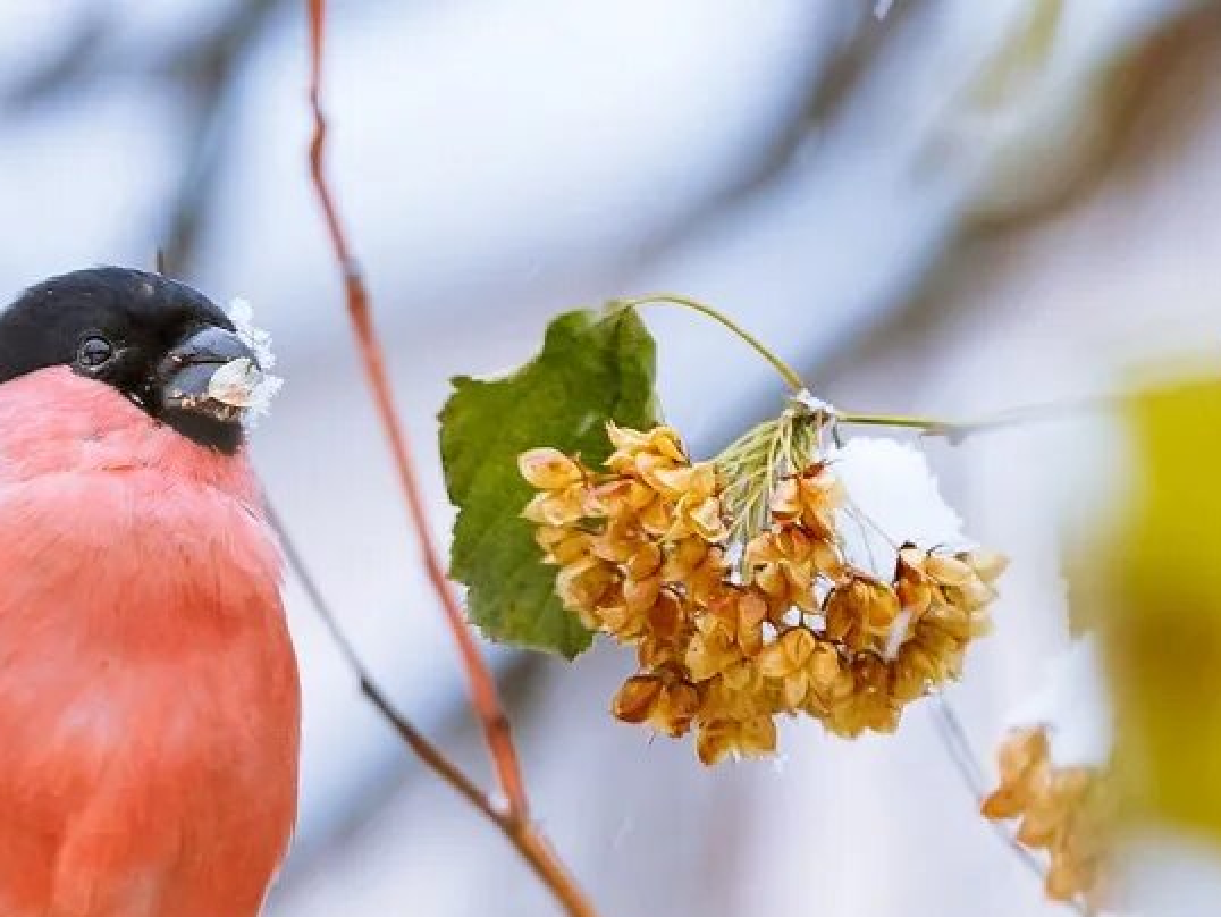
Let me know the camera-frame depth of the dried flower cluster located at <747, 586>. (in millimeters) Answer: 347 mm.
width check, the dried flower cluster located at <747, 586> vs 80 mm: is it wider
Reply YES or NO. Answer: NO.
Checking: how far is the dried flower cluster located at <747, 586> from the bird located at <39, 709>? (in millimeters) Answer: 101 mm.
